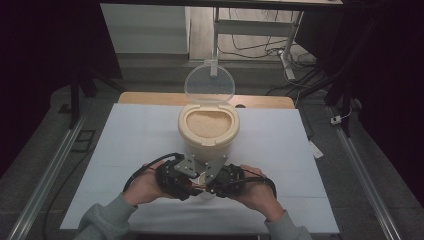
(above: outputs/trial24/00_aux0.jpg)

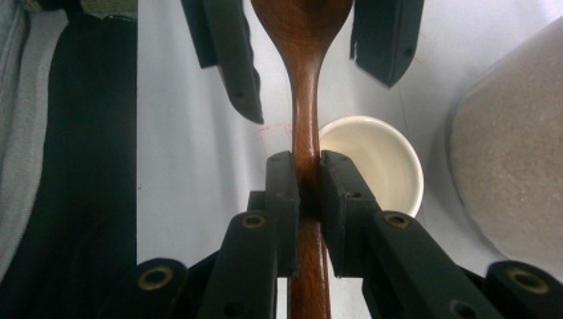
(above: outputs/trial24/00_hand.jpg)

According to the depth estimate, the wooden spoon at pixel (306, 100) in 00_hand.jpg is 9.4cm from the camera.
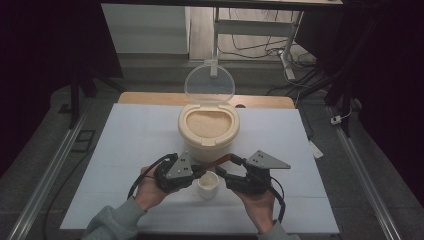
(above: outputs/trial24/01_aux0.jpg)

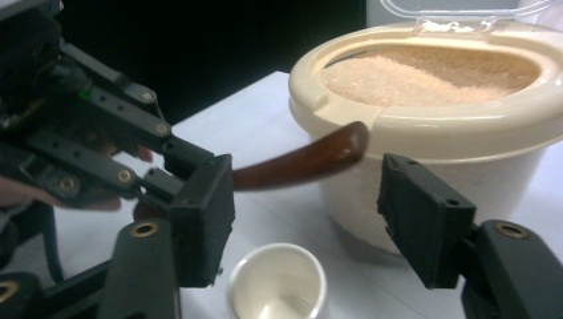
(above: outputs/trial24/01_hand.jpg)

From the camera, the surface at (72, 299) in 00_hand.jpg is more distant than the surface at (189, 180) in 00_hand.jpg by 4.5cm.
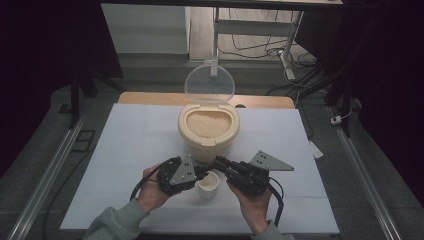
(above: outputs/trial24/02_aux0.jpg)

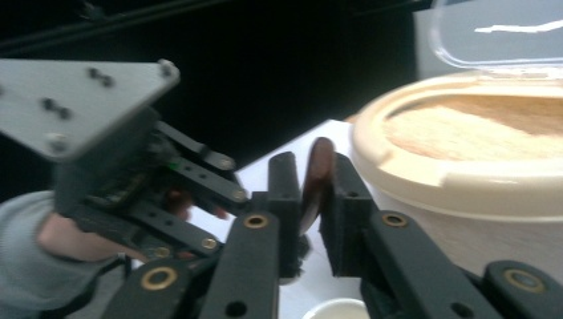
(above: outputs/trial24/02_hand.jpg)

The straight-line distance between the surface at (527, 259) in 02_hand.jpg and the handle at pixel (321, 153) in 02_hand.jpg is 16.1cm.
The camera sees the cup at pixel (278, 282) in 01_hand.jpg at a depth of 22.1cm.
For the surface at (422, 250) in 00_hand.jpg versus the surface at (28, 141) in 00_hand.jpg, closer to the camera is the surface at (422, 250) in 00_hand.jpg.
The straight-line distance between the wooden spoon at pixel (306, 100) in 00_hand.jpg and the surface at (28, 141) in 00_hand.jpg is 25.9cm.
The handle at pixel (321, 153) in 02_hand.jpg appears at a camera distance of 9.3cm.
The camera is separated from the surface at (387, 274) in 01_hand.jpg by 24.4cm.
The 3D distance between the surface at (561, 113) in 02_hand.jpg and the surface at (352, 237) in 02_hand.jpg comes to 24.1cm.
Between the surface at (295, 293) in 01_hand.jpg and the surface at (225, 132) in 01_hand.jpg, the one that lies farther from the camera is the surface at (225, 132) in 01_hand.jpg.
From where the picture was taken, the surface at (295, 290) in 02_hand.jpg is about 29.9cm away.
